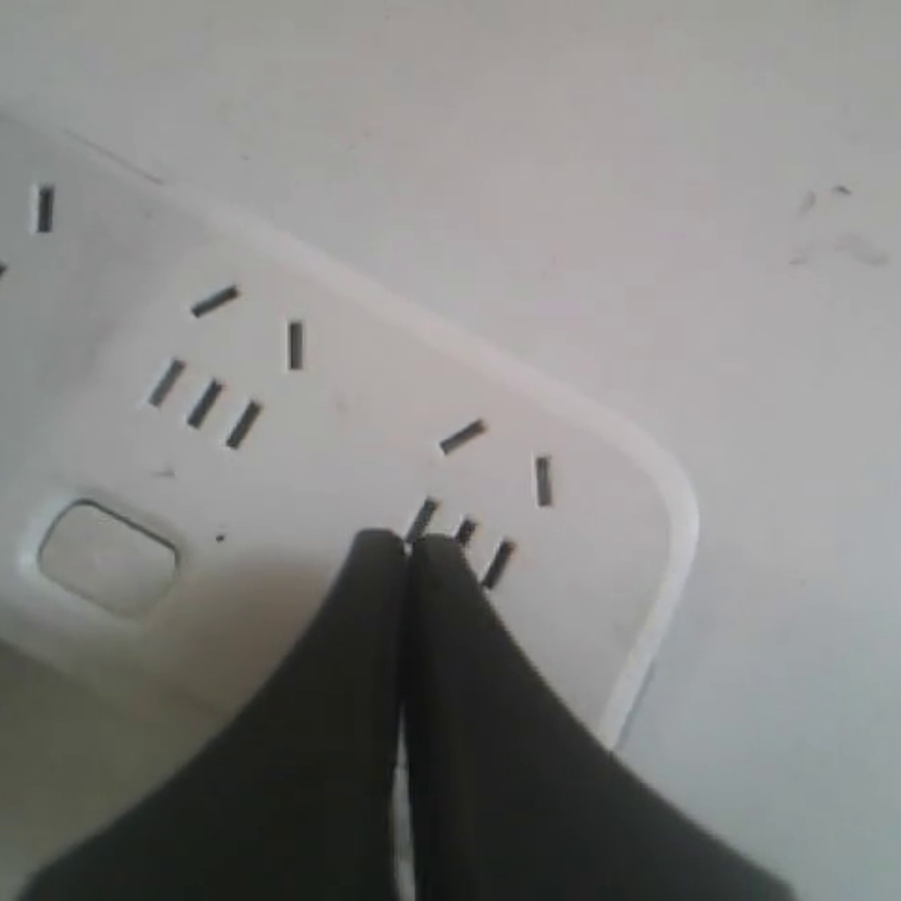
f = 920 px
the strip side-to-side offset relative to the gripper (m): left 0.03
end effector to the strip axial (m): 0.03
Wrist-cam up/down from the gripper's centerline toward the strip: up
